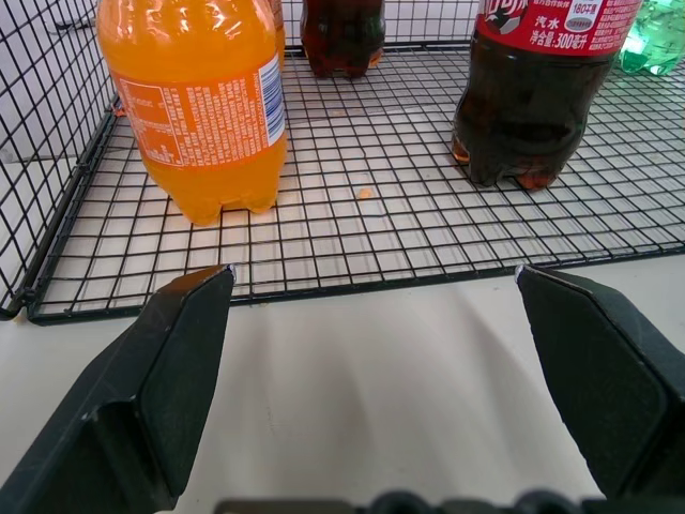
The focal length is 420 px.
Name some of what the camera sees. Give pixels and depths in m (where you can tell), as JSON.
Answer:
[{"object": "pale tabletop", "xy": [363, 363], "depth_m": 0.145}, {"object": "orange soda bottle", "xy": [198, 107], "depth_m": 0.152}, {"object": "black wire rack", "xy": [363, 230]}, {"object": "cola bottle", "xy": [534, 92], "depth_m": 0.179}]

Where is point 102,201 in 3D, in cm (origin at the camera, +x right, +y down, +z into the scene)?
(-11.7, -2.7, 20.6)

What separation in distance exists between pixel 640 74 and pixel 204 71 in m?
0.386

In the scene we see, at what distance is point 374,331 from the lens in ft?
0.509

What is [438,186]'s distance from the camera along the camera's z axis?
22.4 cm

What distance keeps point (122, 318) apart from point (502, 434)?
138 millimetres

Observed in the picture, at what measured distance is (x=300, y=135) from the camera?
0.259 metres

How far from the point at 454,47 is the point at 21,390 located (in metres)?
0.391

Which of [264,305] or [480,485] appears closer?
[480,485]

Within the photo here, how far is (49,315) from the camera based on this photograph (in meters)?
0.153

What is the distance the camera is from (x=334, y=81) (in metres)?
0.316

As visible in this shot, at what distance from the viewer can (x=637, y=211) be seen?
21.5 cm

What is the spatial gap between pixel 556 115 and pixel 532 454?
0.142 meters

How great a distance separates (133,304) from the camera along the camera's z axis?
15.9 cm

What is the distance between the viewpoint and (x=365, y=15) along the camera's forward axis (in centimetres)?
27.1

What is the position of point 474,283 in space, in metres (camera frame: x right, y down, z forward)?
(0.055, 0.011, 0.175)

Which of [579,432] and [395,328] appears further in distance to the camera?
[395,328]
